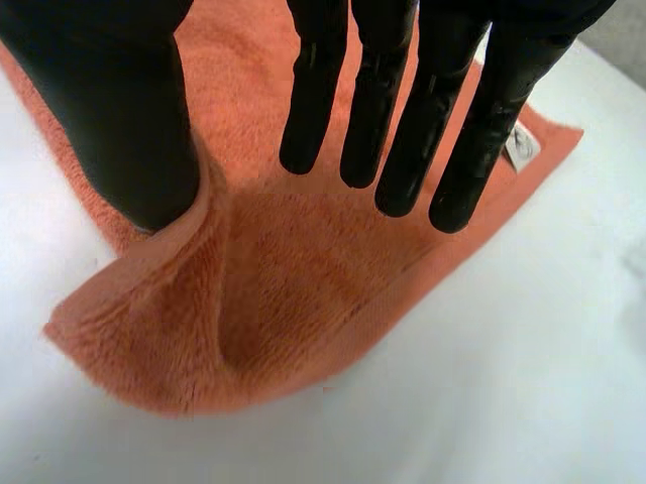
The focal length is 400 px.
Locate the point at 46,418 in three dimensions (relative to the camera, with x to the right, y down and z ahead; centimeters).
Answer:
(-7.8, 5.2, 11.3)

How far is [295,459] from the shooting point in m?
0.13

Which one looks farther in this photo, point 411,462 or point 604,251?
point 604,251

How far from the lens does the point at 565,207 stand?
27.0cm

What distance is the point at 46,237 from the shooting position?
0.14m

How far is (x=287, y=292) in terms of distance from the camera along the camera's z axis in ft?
0.52

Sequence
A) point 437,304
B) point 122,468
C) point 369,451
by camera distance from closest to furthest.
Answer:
point 122,468 → point 369,451 → point 437,304

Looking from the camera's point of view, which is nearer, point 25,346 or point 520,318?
point 25,346

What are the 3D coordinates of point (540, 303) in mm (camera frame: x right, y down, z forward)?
(117, 34, 210)

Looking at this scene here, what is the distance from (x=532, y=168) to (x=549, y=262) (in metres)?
0.08

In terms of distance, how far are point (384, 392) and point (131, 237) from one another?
0.11 metres

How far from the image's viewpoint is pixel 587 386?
0.620ft

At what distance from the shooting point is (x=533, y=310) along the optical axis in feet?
0.67

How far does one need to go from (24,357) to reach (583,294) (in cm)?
26.3

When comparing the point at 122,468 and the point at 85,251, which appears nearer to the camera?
the point at 122,468

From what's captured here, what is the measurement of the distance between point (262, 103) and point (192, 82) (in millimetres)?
39

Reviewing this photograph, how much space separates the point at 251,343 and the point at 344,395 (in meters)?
0.04

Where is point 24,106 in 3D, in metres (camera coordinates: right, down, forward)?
(-0.125, -0.056, 0.167)

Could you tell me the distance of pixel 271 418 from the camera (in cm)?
13.3

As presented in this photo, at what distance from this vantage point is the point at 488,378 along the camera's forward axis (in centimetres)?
17.2

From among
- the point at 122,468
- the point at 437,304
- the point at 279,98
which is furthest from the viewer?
the point at 279,98

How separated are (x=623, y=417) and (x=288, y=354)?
166mm

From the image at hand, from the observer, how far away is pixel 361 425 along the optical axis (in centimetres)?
14.3
